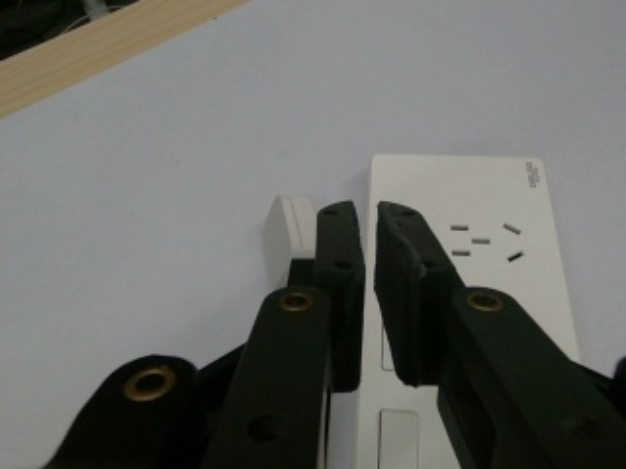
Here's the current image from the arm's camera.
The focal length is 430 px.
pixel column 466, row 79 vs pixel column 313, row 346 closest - Pixel column 313, row 346
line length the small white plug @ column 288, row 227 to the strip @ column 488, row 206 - 9.2 cm
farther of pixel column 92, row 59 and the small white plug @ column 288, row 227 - Pixel column 92, row 59
